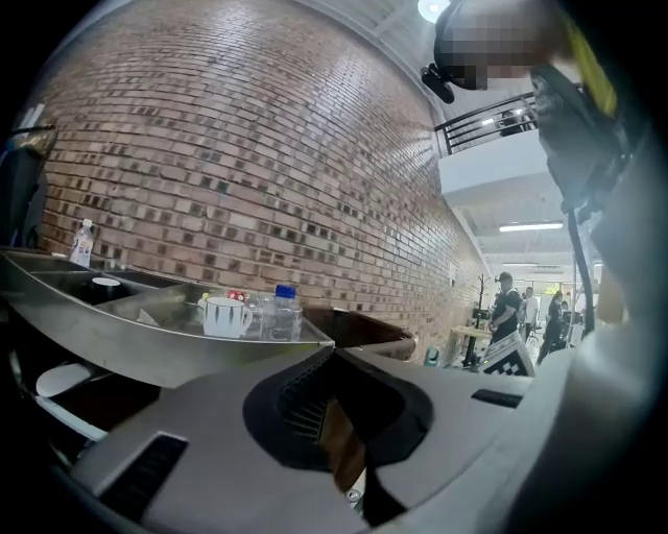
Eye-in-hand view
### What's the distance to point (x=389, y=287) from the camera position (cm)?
106.0 cm.

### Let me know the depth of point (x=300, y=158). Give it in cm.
69.1 cm.

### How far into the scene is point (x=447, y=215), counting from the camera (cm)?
161.5 cm.

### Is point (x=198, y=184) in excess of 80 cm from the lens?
No.

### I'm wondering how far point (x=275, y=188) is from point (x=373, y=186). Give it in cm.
63.3 cm.

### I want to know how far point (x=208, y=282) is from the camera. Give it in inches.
20.4 in.

